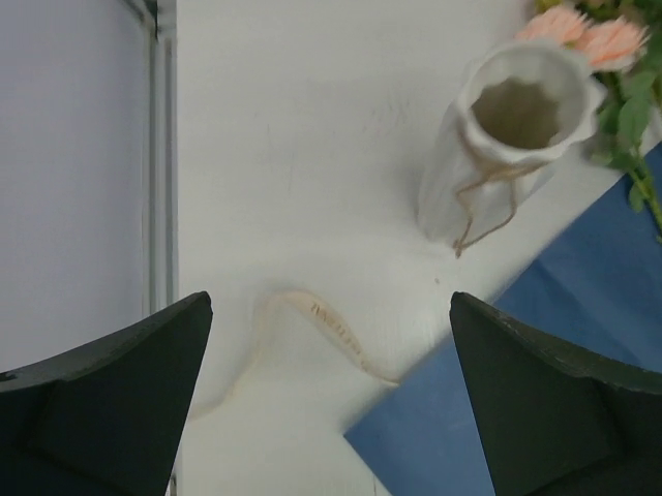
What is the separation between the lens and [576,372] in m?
0.074

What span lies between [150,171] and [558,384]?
547 millimetres

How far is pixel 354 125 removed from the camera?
1.547 ft

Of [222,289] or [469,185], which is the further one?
[222,289]

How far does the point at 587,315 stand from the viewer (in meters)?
0.404

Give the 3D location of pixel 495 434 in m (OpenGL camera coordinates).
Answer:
(0.043, -0.048, -0.107)

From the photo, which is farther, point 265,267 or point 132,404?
point 265,267

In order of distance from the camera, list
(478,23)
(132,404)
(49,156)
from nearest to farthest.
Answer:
(132,404), (49,156), (478,23)

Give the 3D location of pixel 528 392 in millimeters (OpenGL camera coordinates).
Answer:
(43, -30, -89)

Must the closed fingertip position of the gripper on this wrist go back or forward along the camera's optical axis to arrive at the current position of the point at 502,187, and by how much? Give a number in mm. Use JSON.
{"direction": "forward", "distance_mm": 90}

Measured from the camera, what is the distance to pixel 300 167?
0.473 meters

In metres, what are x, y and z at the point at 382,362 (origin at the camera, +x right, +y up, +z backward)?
(0.052, -0.113, -0.427)

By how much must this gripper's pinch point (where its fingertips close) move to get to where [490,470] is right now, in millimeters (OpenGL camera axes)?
(45, -43, 39)

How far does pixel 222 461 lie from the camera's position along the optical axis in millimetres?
436

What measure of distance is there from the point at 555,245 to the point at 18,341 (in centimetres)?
51.3

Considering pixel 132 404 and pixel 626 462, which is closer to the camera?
pixel 626 462

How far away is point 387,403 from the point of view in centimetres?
41.7

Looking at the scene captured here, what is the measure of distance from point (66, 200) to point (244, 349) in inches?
9.40

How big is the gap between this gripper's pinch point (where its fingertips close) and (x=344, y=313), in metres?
0.295

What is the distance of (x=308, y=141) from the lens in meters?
0.477

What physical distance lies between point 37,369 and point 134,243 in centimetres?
48.1

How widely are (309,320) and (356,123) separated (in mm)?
232

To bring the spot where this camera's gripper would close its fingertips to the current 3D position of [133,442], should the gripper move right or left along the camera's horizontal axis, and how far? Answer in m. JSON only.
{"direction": "left", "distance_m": 0.044}

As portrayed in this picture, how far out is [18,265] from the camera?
1.137 feet

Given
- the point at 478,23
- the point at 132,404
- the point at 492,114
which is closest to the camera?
the point at 132,404

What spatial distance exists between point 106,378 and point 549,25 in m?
0.488

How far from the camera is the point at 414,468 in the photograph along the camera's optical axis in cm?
40.5
